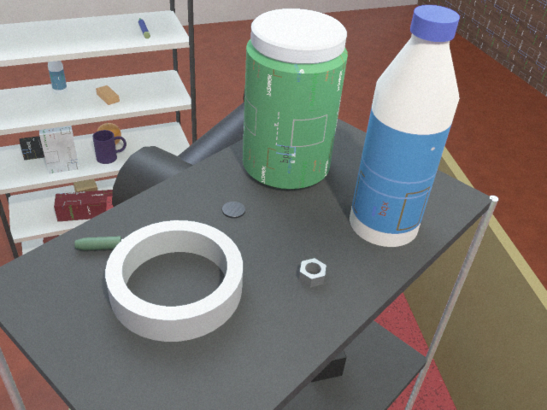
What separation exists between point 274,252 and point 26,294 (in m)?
0.19

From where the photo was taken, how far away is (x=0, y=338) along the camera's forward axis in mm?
1887

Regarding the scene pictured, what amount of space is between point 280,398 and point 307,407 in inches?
11.87

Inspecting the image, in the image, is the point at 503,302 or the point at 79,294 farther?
the point at 503,302

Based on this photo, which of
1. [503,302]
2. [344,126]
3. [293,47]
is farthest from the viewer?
[503,302]

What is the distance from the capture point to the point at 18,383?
1769 millimetres

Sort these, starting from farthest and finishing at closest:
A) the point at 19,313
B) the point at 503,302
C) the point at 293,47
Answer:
the point at 503,302, the point at 293,47, the point at 19,313

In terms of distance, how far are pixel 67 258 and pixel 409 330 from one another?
78.3cm

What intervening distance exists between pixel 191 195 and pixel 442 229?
0.23m

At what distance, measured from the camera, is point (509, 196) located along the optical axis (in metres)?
2.65

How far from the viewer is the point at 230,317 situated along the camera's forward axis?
1.360 feet

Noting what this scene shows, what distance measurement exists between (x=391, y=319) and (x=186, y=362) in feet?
2.55

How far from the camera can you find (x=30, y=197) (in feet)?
6.83

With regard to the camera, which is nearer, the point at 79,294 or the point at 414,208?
the point at 79,294

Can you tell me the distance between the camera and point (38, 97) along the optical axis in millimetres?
1805

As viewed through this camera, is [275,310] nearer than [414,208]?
Yes

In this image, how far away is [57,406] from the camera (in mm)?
1719

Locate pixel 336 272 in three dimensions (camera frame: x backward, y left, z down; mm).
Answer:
(-455, -50, 53)

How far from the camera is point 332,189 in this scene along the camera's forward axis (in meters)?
0.54

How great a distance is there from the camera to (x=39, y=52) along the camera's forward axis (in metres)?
1.58

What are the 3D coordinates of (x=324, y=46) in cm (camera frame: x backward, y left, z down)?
(-44.3, -3.9, -12.3)

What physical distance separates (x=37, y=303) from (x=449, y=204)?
1.184ft

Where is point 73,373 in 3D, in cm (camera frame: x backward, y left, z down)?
(-37.2, 13.0, 11.0)
